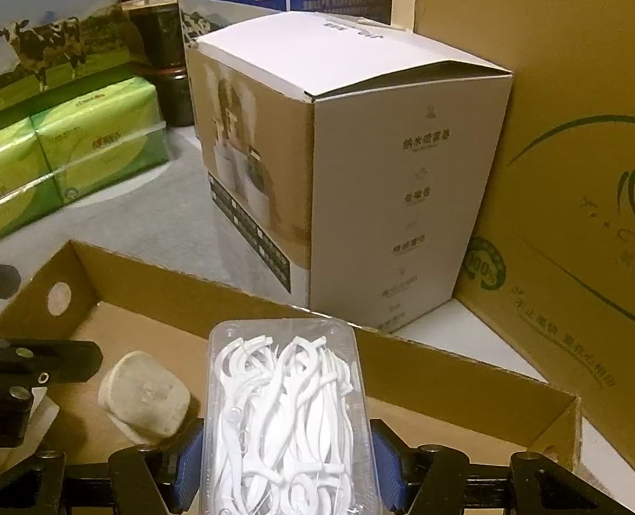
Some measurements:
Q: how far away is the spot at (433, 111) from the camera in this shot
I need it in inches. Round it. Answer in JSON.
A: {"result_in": 8}
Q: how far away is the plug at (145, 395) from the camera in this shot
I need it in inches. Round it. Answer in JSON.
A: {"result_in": 9}
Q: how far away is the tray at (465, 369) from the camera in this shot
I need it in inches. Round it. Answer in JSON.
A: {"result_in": 8}
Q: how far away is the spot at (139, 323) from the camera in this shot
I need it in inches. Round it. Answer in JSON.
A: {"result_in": 12}
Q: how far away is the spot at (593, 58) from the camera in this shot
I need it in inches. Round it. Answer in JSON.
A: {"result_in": 7}
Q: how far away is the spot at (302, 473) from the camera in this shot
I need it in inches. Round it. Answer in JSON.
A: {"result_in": 4}
